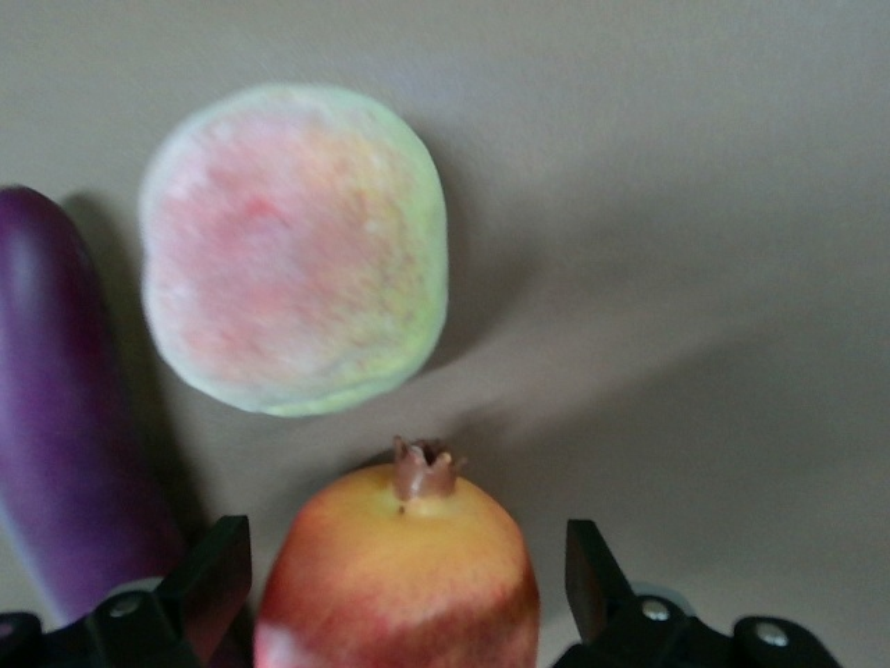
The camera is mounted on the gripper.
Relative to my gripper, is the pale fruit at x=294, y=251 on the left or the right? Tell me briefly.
With the gripper as reference, the pale fruit at x=294, y=251 sits to the left.
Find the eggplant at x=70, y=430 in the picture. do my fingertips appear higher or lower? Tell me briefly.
In the picture, the fingertips appear lower than the eggplant at x=70, y=430.
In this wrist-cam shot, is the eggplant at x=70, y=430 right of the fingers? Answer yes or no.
No
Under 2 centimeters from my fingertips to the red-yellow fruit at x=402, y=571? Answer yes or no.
No
